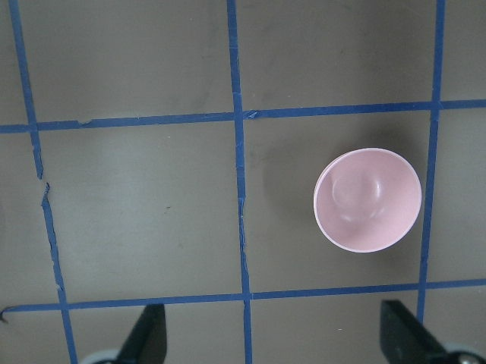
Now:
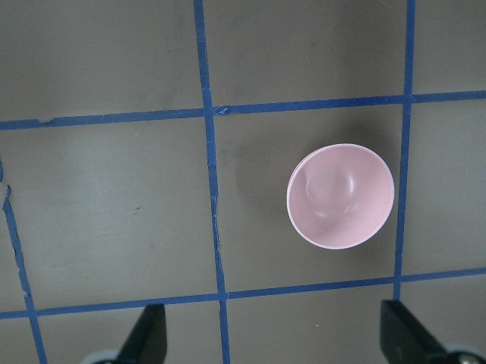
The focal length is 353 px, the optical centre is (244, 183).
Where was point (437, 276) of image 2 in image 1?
[463, 284]
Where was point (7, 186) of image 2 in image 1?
[46, 184]
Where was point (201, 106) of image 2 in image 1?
[232, 110]
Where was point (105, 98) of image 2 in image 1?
[140, 102]
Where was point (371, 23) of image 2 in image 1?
[400, 30]
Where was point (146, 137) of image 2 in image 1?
[178, 139]
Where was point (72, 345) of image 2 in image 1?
[100, 339]
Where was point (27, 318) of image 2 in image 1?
[59, 311]
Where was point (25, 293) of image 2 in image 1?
[58, 287]
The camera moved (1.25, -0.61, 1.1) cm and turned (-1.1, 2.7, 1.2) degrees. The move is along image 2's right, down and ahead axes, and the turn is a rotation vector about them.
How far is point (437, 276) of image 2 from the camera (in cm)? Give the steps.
Match in image 1: (463, 284)
Lens distortion: small
Corrected for the turn = (463, 284) rotated by (1.1, -2.7, -1.2) degrees = (441, 270)
Disparity in y = 270 - 276 = -6 px, too small to triangulate
Depth by eye ~ 47.8 cm
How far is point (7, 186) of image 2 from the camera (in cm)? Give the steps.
Match in image 1: (46, 184)
Lens distortion: small
Corrected for the turn = (46, 184) rotated by (1.1, -2.7, -1.2) degrees = (24, 182)
Disparity in x = 24 - 7 = 17 px
Pixels from centre = 24 - 244 = -220 px
Depth = (focal length * move right - pixels from centre * move ahead) / disparity = (353 * 1.25 - (-220) * 1.1) / 17 = (441.25 - (-242)) / 17 = 683.25 / 17 = 40.2 cm
